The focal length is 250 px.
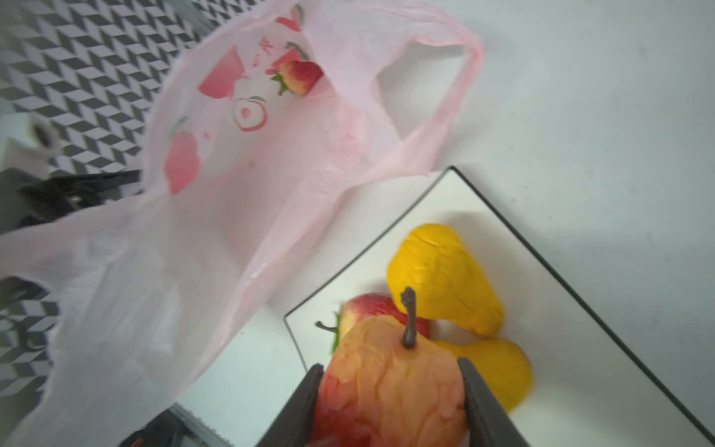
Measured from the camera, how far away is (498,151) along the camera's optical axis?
218 mm

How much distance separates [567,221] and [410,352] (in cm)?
17.2

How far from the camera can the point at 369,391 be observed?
0.07 m

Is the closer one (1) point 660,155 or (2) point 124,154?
(1) point 660,155

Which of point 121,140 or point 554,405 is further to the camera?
point 121,140

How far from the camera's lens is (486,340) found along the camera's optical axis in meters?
0.17

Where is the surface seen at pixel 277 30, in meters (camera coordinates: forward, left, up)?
(0.270, 0.101, 0.199)

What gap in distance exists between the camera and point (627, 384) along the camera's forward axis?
0.14 meters

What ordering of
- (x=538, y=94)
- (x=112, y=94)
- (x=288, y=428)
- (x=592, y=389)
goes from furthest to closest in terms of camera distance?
(x=112, y=94)
(x=538, y=94)
(x=592, y=389)
(x=288, y=428)

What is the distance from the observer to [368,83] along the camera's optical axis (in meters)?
0.23

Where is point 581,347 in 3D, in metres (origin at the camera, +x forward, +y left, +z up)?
(0.157, -0.133, -0.071)

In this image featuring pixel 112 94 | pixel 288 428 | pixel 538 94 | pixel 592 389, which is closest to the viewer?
pixel 288 428

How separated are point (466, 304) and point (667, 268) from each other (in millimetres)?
125

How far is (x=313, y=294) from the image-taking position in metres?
0.26

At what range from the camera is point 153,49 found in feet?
1.84

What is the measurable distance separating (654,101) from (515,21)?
138 millimetres

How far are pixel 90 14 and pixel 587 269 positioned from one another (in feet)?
2.79

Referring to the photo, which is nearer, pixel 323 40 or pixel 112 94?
pixel 323 40

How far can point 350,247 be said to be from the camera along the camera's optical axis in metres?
0.25

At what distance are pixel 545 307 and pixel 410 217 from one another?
0.385 feet

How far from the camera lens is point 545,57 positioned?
0.732ft

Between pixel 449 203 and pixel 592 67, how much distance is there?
0.15 metres

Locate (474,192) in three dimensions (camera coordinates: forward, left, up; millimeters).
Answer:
(212, -88, 28)
